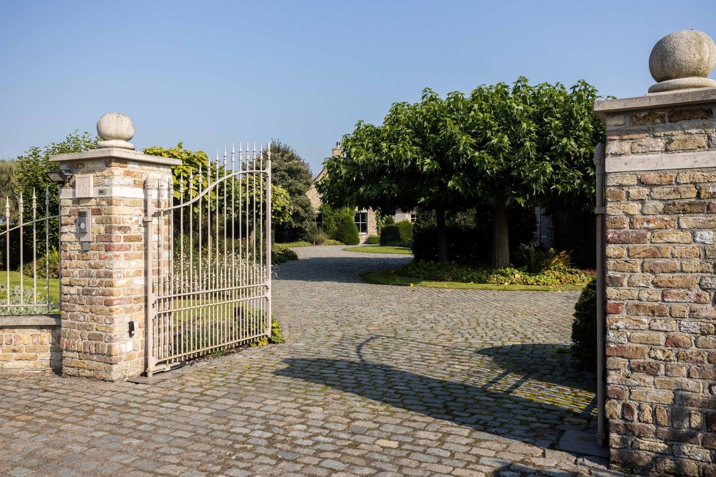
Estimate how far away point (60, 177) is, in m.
6.285
